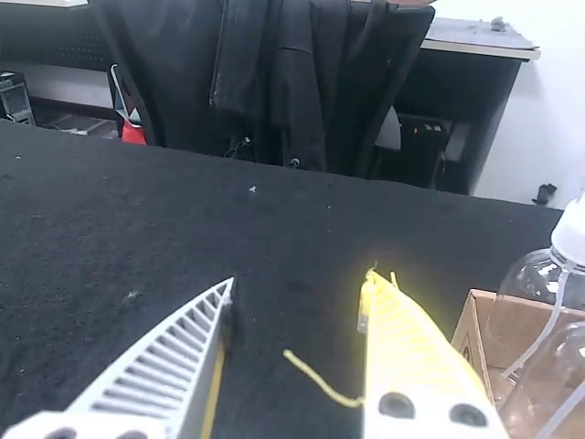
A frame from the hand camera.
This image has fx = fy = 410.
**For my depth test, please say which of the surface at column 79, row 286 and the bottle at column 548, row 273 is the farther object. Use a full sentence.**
Out of the surface at column 79, row 286 and the bottle at column 548, row 273, the one further from the camera is the surface at column 79, row 286.

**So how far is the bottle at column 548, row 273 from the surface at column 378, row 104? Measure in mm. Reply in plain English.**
Straight-line distance, the bottle at column 548, row 273 to the surface at column 378, row 104: 573 mm.

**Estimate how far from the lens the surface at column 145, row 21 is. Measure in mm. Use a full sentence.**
The estimated depth of the surface at column 145, row 21 from the camera is 608 mm.

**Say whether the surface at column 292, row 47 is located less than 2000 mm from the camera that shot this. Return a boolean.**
True

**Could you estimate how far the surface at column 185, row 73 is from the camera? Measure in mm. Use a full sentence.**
Measured from the camera, the surface at column 185, row 73 is 634 mm away.

